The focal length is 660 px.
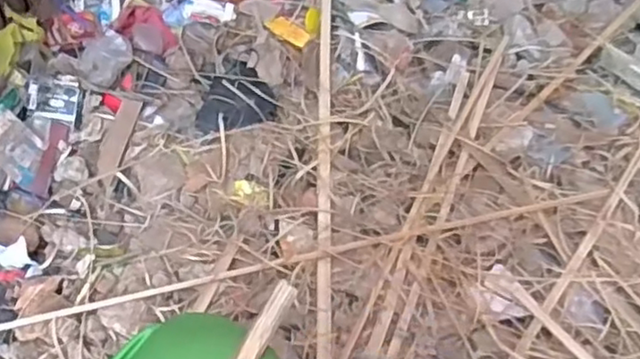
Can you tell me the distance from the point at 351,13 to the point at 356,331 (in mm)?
551

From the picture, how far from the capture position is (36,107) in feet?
3.159

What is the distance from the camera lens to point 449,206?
966 mm

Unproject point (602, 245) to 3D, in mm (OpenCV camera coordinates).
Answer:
(388, 90, 966)

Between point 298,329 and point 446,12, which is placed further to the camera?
point 446,12

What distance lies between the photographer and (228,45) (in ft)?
3.522

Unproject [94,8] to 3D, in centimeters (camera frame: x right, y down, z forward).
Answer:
(-37.9, -28.8, 107.1)

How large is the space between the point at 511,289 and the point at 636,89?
464mm

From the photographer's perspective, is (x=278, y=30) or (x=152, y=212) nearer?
(x=152, y=212)

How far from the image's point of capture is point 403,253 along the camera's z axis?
91.9 centimetres

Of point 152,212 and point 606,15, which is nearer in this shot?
point 152,212

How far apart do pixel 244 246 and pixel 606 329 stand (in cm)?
48.2

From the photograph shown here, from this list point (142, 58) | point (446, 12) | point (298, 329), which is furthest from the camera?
point (446, 12)

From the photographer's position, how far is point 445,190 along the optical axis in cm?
98.2

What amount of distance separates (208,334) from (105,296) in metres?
0.489

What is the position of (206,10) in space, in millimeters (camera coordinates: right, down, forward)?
(-195, -290, 1111)

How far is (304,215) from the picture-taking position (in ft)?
3.058

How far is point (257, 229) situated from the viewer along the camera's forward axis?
0.927 metres

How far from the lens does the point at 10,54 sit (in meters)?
0.941

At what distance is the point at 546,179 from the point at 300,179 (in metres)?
0.364

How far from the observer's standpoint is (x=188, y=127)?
101.3cm

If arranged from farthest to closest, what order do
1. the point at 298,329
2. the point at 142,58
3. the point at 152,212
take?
the point at 142,58
the point at 152,212
the point at 298,329

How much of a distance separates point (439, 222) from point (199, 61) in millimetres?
450
